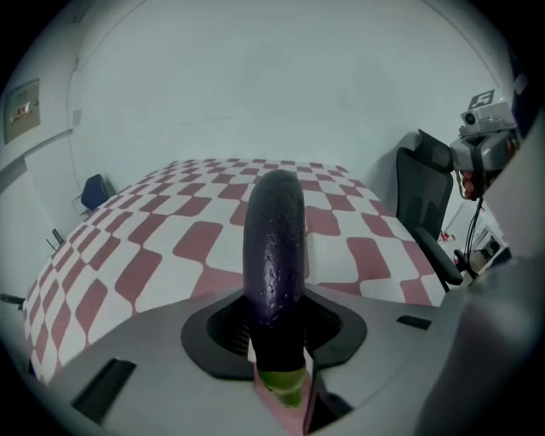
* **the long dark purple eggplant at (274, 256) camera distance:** 3 inches
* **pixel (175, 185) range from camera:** 14 inches
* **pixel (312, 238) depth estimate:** 8 inches
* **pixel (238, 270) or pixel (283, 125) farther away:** pixel (283, 125)
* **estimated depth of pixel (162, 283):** 5 inches
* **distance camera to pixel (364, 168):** 23 inches
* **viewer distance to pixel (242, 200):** 12 inches
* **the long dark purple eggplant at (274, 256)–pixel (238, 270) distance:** 4 inches
